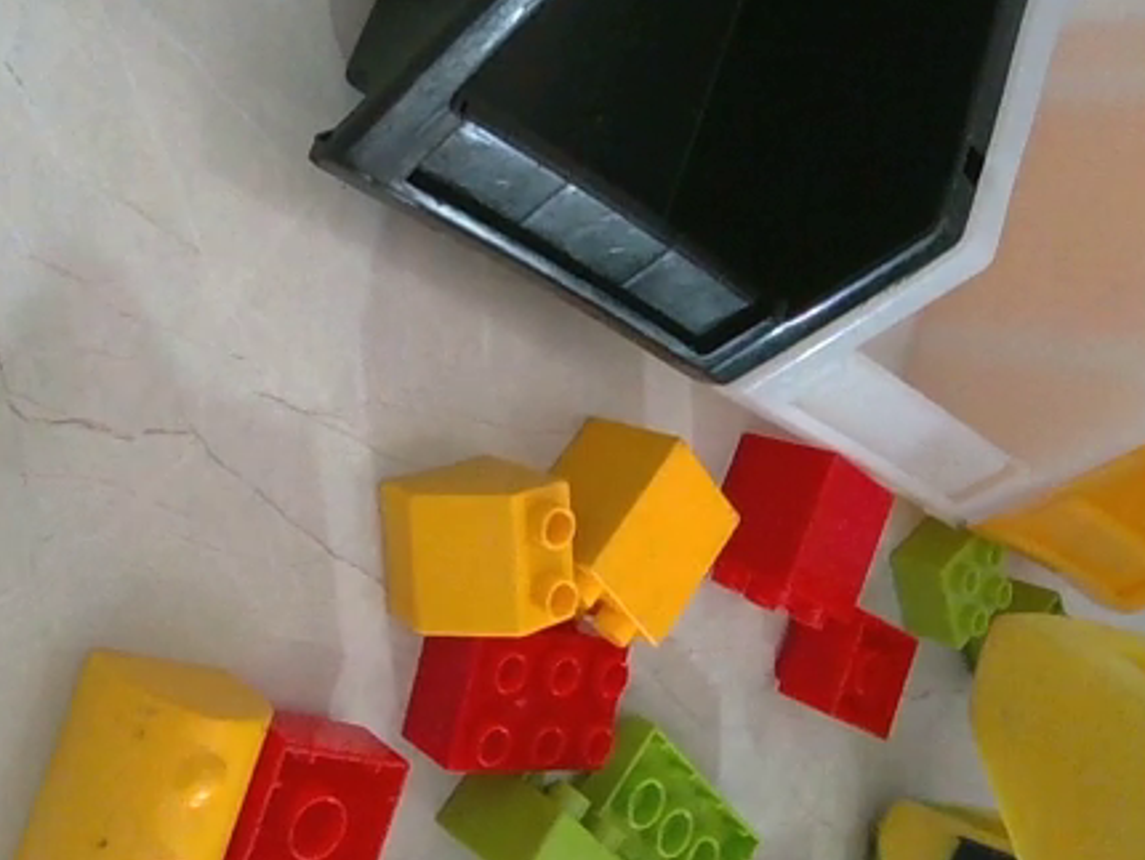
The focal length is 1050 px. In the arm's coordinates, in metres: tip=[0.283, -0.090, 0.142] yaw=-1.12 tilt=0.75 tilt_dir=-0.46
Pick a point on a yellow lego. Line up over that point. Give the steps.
Yellow lego: pixel (163, 738)
Where the gripper would land: (49, 458)
Gap right in the image ≈ 0.010 m
Gap up in the image ≈ -0.045 m
Image right, in the arm's axes = (cos(yaw), sin(yaw)) = (cos(-1.12), sin(-1.12)) = (0.436, -0.900)
Image up, in the arm's axes = (-sin(yaw), cos(yaw)) = (0.900, 0.436)
Move = gap right × image right + gap up × image up = 0.010 × (0.436, -0.900) + (-0.045) × (0.900, 0.436) = (-0.036, -0.029) m
Target = tip + move = (0.283, -0.090) + (-0.036, -0.029) = (0.247, -0.119) m
Length of the move = √((-0.036)² + (-0.029)²) = 0.046 m
Lined up before the move (within 0.02 m)? 0.046 ≥ 0.02, so no
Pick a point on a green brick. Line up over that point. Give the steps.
Green brick: pixel (659, 813)
Where the gripper would land: (49, 458)
Gap right in the image ≈ 0.149 m
Gap up in the image ≈ -0.110 m
Image right, in the arm's axes = (cos(yaw), sin(yaw)) = (cos(-1.12), sin(-1.12)) = (0.436, -0.900)
Image up, in the arm's axes = (-sin(yaw), cos(yaw)) = (0.900, 0.436)
Move = gap right × image right + gap up × image up = 0.149 × (0.436, -0.900) + (-0.110) × (0.900, 0.436) = (-0.034, -0.182) m
Target = tip + move = (0.283, -0.090) + (-0.034, -0.182) = (0.249, -0.272) m
Length of the move = √((-0.034)² + (-0.182)²) = 0.185 m
Lined up before the move (within 0.02 m)? 0.185 ≥ 0.02, so no
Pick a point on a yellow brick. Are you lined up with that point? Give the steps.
Yellow brick: pixel (653, 512)
Where the gripper would land: (49, 458)
Gap right in the image ≈ 0.124 m
Gap up in the image ≈ -0.022 m
Image right, in the arm's axes = (cos(yaw), sin(yaw)) = (cos(-1.12), sin(-1.12)) = (0.436, -0.900)
Image up, in the arm's axes = (-sin(yaw), cos(yaw)) = (0.900, 0.436)
Move = gap right × image right + gap up × image up = 0.124 × (0.436, -0.900) + (-0.022) × (0.900, 0.436) = (0.034, -0.121) m
Target = tip + move = (0.283, -0.090) + (0.034, -0.121) = (0.317, -0.211) m
Length of the move = √(0.034² + (-0.121)²) = 0.126 m
Lined up (within 0.02 m)? 0.126 ≥ 0.02, so no
